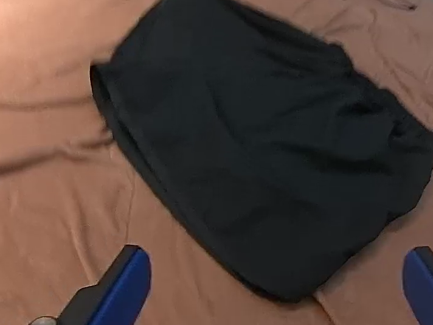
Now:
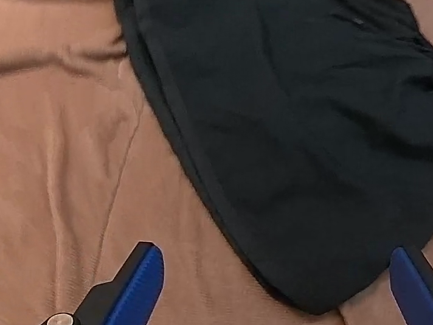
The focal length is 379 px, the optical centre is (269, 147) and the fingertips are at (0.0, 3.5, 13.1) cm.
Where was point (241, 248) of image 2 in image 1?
[226, 263]
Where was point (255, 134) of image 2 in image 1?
[222, 179]
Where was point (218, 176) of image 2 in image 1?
[200, 215]
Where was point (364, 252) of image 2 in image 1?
[326, 249]
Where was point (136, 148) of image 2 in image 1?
[135, 206]
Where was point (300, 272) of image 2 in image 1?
[276, 272]
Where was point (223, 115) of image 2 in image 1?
[196, 171]
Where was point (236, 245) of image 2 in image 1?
[222, 261]
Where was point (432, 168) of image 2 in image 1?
[378, 175]
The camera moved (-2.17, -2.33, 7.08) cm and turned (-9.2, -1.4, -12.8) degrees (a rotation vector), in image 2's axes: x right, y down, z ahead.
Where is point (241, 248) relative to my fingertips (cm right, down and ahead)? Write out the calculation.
Same point in image 1: (226, 263)
Lens distortion: small
Without the rotation = (226, 263) rotated by (9.2, 1.4, 12.8) degrees = (219, 188)
Shift in y = 188 - 248 = -60 px
Pixels from centre = 188 - 147 = 41 px
Depth = (focal length * move down - pixels from centre * move ahead) / shift = (379 * (-2.33) - 41 * 7.08) / (-60) = (-883.07 - 290.28) / (-60) = -1173.35 / (-60) = 19.6 cm
Right of the camera = (x - centre x) * depth / focal length = (241 - 269) * 19.6 / 379 = -1.4 cm
Down from the camera = (y - centre y) * depth / focal length = (248 - 147) * 19.6 / 379 = 5.2 cm
Offset = (right, down, depth) - fingertips = (-1.4, 5.2, 19.6) - (0.0, 3.5, 13.1) = (-1.4, 1.7, 6.5) cm
Between the fingers? no
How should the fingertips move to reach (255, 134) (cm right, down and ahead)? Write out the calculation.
Same point in image 1: (222, 179)
Lens distortion: small
Without the rotation = (222, 179) rotated by (9.2, 1.4, 12.8) degrees = (232, 108)
Shift in y = 108 - 134 = -26 px
Pixels from centre = 108 - 147 = -39 px
Depth = (focal length * move down - pixels from centre * move ahead) / shift = (379 * (-2.33) - (-39) * 7.08) / (-26) = (-883.07 - (-276.12)) / (-26) = -606.95 / (-26) = 23.3 cm
Right of the camera = (x - centre x) * depth / focal length = (255 - 269) * 23.3 / 379 = -0.9 cm
Down from the camera = (y - centre y) * depth / focal length = (134 - 147) * 23.3 / 379 = -0.8 cm
Offset = (right, down, depth) - fingertips = (-0.9, -0.8, 23.3) - (0.0, 3.5, 13.1) = (-0.9, -4.3, 10.2) cm
Between the fingers? no
